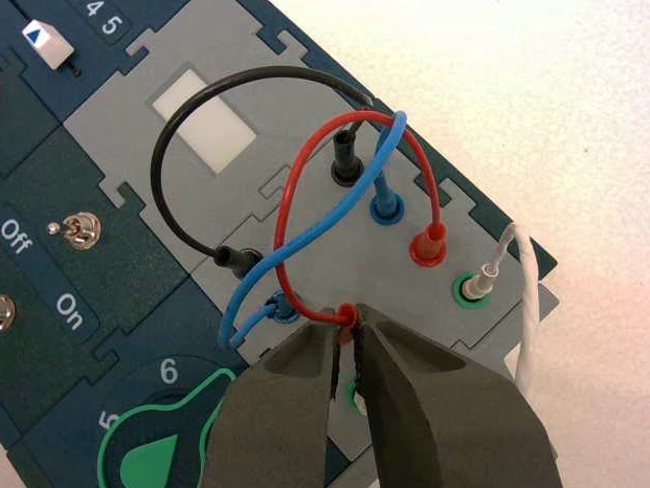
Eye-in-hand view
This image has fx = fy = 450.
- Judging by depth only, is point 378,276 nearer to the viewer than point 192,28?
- yes
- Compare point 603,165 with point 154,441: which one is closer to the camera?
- point 154,441
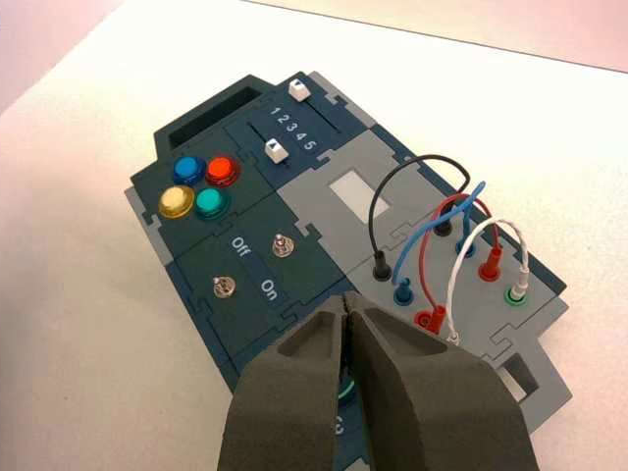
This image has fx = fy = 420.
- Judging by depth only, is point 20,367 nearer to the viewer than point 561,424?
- no
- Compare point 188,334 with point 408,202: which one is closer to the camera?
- point 408,202
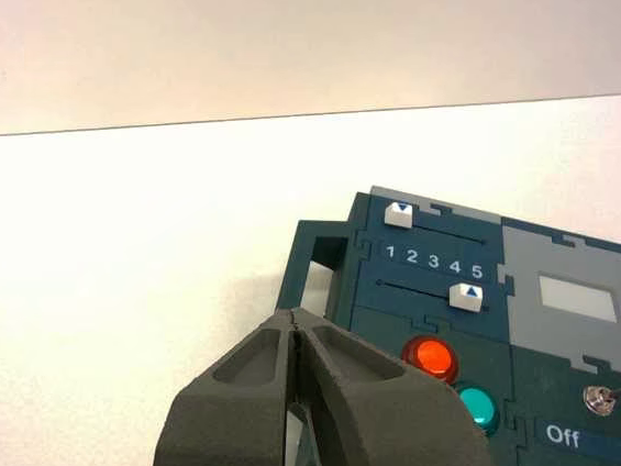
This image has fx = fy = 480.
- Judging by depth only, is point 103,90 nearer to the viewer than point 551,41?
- yes
